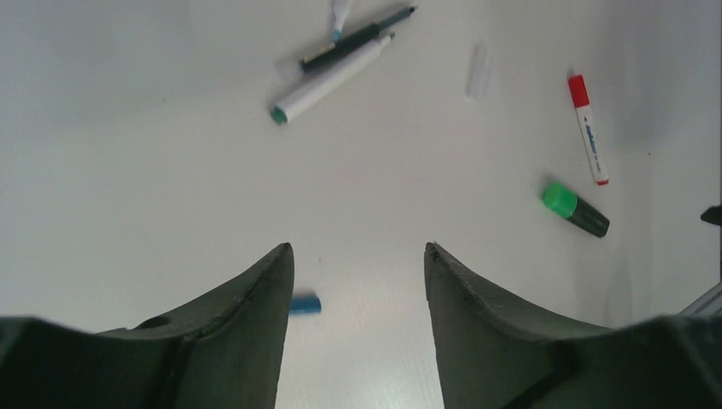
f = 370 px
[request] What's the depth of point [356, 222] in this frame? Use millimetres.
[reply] ~281 mm.
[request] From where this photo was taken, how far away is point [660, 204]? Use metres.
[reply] ~0.460 m.
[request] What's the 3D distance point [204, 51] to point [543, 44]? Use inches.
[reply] ~11.7 in.
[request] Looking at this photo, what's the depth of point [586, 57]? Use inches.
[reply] ~14.4 in.
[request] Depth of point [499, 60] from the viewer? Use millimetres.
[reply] ~320 mm.
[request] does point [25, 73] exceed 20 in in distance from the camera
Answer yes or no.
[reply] No.
